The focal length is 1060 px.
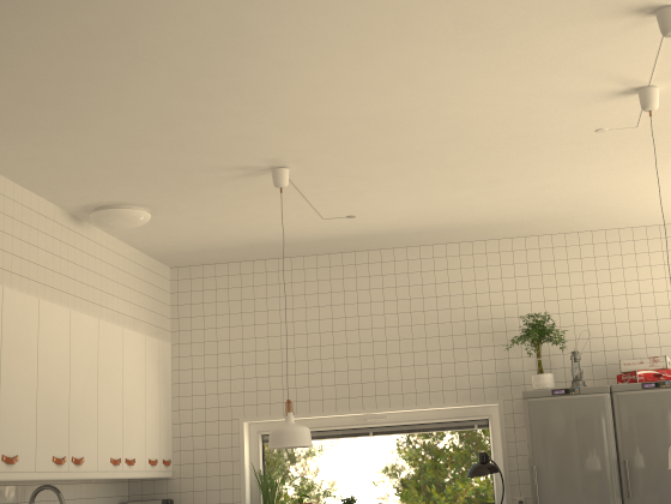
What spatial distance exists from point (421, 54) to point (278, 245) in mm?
3455

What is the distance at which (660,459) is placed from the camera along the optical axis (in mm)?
6664

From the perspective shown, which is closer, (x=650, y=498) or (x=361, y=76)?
(x=361, y=76)

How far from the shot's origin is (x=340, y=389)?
766 centimetres

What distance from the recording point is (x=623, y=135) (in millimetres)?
5372

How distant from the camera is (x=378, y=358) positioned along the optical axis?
7.66 m

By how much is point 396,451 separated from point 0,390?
318cm

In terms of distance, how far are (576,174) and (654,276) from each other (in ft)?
5.59

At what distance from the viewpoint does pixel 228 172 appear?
572 centimetres

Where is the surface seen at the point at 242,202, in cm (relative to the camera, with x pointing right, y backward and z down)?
(-55, -633, -30)

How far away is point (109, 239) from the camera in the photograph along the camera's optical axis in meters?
6.96

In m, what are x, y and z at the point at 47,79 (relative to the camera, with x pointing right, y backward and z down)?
(-1.16, -4.34, -0.69)

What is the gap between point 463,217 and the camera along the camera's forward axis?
698 cm

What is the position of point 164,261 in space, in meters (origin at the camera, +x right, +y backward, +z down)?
(-1.24, -7.84, 0.06)

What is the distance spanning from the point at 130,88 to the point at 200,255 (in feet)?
10.9

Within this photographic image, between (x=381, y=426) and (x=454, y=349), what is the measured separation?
0.78m

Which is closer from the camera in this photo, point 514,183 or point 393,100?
point 393,100

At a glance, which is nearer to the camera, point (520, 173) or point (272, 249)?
point (520, 173)

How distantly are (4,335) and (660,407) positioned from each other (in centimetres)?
399

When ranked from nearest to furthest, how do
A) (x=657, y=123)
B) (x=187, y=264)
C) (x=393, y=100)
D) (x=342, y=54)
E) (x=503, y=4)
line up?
(x=503, y=4)
(x=342, y=54)
(x=393, y=100)
(x=657, y=123)
(x=187, y=264)

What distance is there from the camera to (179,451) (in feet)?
25.6

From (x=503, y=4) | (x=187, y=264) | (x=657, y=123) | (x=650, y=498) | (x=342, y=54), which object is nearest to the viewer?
(x=503, y=4)

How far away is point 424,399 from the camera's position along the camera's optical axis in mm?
7539
